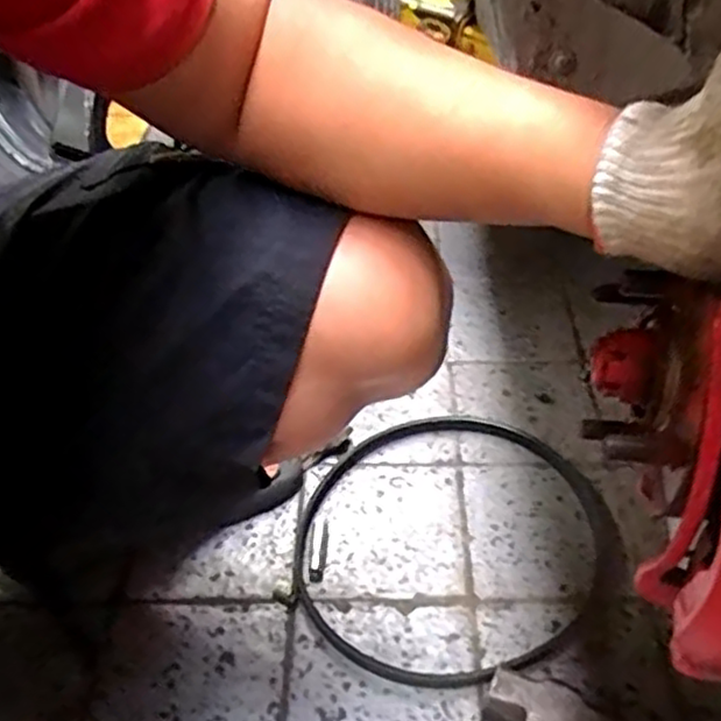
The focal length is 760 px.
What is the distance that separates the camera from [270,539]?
69.7 centimetres

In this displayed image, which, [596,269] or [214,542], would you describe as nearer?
[214,542]

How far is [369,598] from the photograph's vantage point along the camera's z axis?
0.649m

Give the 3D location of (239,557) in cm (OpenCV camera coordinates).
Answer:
(-11.0, 17.9, 68.4)

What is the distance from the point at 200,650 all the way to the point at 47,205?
0.379m

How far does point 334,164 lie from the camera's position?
0.366 metres

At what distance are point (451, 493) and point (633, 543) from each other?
175 millimetres

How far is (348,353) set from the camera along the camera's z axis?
391mm

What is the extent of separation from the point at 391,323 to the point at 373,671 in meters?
0.343

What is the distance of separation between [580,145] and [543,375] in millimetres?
571

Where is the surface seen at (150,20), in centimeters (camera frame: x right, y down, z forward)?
(-8.5, -13.8, 32.0)

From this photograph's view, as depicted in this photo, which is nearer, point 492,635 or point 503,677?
point 503,677

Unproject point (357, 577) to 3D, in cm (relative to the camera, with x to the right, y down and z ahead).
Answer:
(-0.3, 19.3, 66.6)

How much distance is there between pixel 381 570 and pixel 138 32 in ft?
1.599

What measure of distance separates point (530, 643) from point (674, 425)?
365 mm

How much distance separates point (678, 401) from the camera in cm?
31.8

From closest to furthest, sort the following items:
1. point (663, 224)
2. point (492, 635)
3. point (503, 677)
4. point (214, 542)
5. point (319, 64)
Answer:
point (663, 224) → point (319, 64) → point (503, 677) → point (492, 635) → point (214, 542)

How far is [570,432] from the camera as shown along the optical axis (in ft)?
2.578

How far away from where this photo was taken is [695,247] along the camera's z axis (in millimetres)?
262

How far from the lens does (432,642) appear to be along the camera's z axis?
617 mm

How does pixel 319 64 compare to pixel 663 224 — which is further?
pixel 319 64

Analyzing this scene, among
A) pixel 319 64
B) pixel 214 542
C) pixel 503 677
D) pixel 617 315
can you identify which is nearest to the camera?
pixel 319 64

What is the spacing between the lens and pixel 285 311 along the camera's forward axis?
0.382 meters
